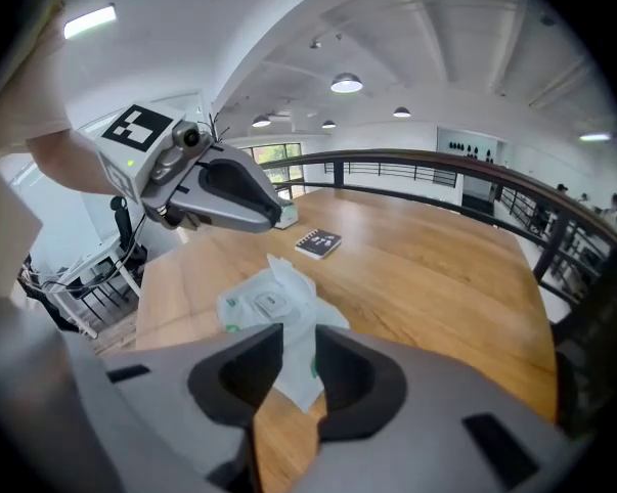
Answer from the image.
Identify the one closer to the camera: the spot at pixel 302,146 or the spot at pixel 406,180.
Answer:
spot at pixel 406,180
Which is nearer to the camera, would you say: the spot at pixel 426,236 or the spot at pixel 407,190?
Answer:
spot at pixel 426,236
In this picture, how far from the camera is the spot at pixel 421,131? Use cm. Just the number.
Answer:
398
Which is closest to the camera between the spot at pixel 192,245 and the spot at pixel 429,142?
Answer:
spot at pixel 192,245
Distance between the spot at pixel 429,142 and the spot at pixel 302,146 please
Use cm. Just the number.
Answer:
507
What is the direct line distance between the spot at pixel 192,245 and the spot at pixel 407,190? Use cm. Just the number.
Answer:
673
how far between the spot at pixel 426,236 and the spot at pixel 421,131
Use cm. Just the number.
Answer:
647
